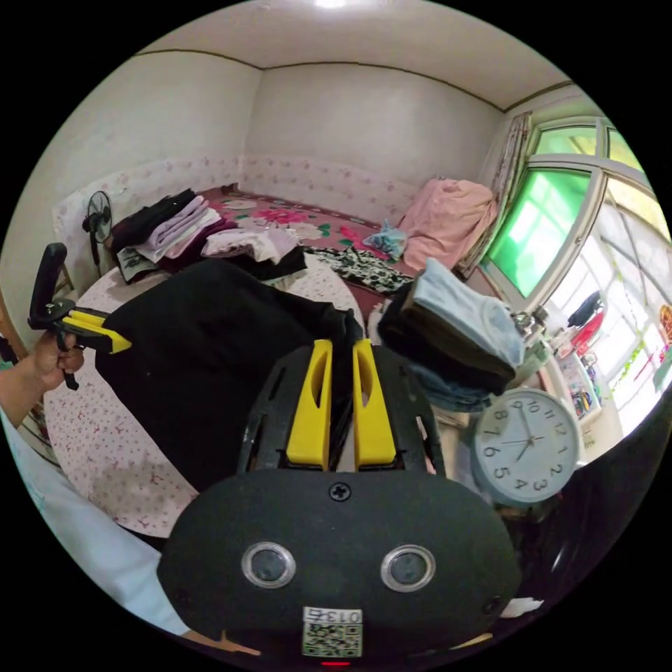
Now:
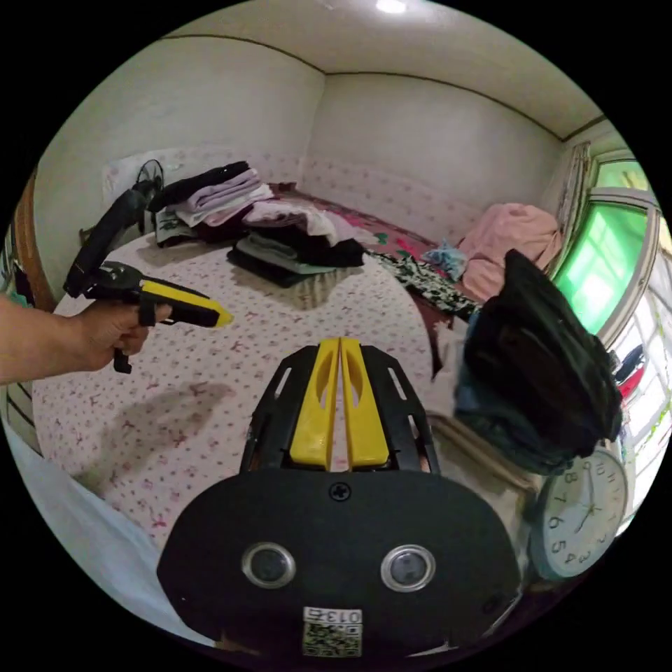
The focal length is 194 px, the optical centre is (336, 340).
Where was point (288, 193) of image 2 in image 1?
[231, 194]
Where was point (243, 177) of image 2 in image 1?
[192, 206]
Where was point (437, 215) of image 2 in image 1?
[377, 198]
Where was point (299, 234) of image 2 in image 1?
[249, 259]
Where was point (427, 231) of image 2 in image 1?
[369, 213]
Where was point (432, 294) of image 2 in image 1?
[372, 279]
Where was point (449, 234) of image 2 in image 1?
[390, 214]
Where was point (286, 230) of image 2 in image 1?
[238, 257]
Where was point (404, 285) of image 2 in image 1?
[345, 276]
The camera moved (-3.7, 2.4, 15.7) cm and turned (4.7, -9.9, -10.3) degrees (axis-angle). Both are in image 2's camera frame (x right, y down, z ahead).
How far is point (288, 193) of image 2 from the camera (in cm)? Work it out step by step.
Same point in image 1: (231, 194)
Lens distortion: too large to triangulate
Estimated depth ≈ 249.8 cm
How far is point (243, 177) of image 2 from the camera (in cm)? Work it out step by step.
Same point in image 1: (192, 206)
Lens distortion: too large to triangulate
Estimated depth ≈ 52.3 cm
